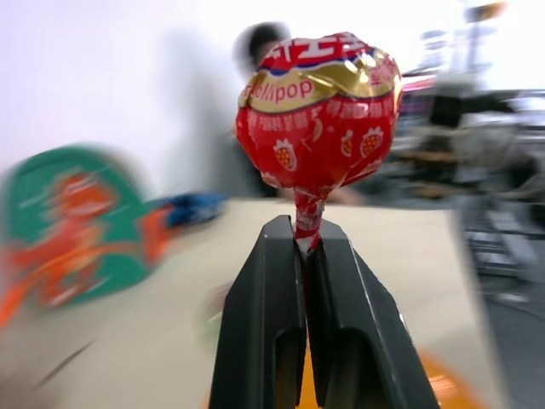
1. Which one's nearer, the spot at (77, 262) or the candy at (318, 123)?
The candy at (318, 123).
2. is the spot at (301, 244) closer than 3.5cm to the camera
No.
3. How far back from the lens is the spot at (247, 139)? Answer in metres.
0.077m.
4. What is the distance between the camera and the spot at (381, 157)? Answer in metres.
0.074m.
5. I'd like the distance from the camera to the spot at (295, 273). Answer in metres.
0.069m.
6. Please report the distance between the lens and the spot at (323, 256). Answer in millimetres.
73mm.
